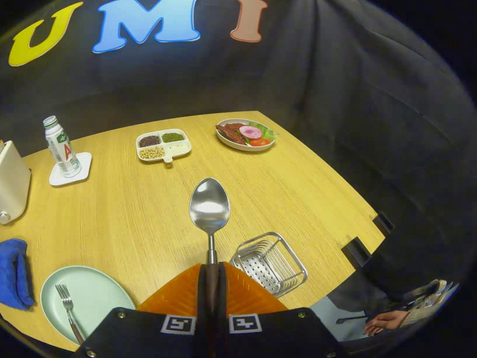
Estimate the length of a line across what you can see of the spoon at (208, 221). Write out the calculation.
Physical size ≈ 3.5 cm
Edge pixels: (196, 226), (230, 212)
Size in pixels = sqrt((230 - 196)^2 + (226 - 212)^2) = 37 px
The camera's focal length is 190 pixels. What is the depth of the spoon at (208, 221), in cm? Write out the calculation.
Depth = focal length * physical size / size in pixels = 190 * 3.5 / 37 = 18.0 cm
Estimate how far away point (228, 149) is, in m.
0.574
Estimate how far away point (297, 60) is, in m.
0.608
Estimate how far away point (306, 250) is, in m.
0.320
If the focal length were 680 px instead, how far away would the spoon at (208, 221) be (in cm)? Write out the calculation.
Depth = focal length * physical size / size in pixels = 680 * 3.5 / 37 = 64.3 cm
